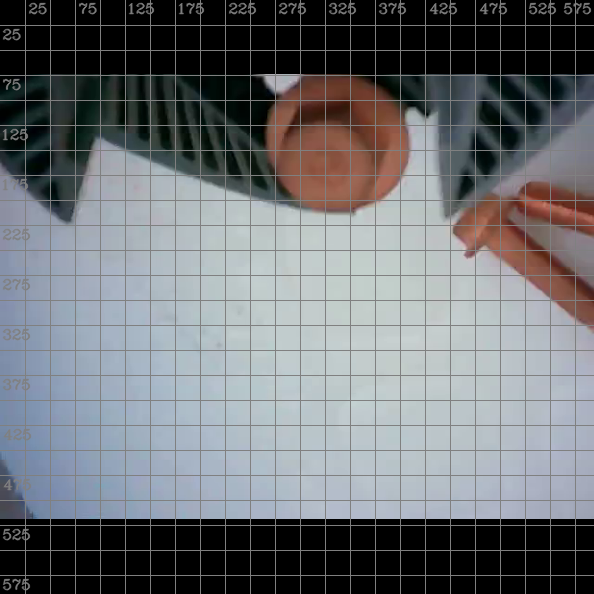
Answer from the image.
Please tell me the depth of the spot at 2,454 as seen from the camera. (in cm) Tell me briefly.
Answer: 20.1 centimetres from the camera.
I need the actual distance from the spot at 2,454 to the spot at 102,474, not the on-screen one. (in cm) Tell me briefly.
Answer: About 4.7 centimetres apart.
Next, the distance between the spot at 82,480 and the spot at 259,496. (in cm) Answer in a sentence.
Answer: It's about 9.1 centimetres.
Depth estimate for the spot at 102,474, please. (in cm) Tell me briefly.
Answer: About 21.3 centimetres from the camera.
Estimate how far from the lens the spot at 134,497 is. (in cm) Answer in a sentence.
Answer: It's roughly 21.5 centimetres from the lens.
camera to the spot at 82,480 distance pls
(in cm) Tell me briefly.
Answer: About 20.9 centimetres from the camera.
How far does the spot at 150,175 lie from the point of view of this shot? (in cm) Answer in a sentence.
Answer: I'd estimate 23.5 centimetres.
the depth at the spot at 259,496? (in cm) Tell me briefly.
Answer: Around 23.1 centimetres.
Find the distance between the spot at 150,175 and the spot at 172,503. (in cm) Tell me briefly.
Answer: Straight line: 17.7 centimetres.
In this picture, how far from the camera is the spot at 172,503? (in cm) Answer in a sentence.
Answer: Its depth is about 21.8 centimetres.
